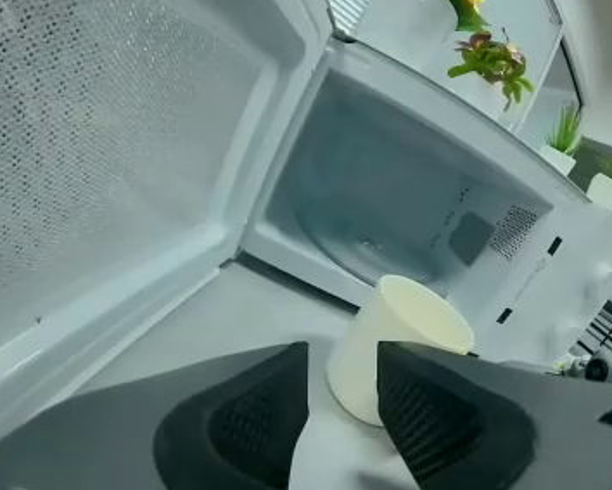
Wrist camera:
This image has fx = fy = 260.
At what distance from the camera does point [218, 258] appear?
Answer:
Point [218, 258] sits about 0.230 m away.
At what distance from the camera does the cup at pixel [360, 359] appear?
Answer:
The cup at pixel [360, 359] sits about 0.168 m away.
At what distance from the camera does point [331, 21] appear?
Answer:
Point [331, 21] sits about 0.159 m away.
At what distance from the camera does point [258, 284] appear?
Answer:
Point [258, 284] sits about 0.268 m away.
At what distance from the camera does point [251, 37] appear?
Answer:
Point [251, 37] sits about 0.118 m away.
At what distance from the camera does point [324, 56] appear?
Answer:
Point [324, 56] sits about 0.197 m away.
